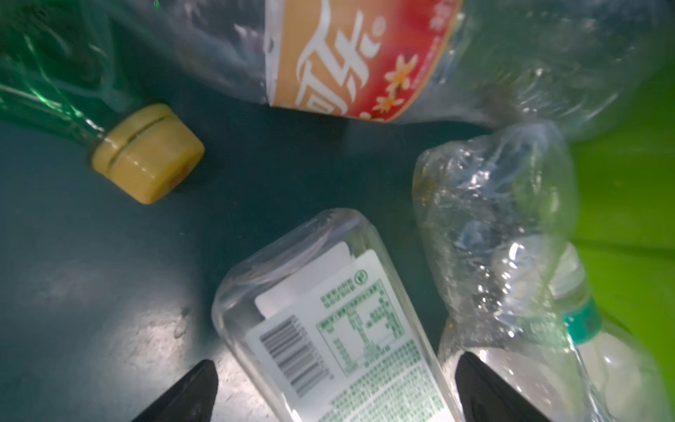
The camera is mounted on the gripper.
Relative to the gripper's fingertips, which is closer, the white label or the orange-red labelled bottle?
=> The white label
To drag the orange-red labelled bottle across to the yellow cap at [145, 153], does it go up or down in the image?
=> Down
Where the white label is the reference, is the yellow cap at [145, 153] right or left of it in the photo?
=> Left
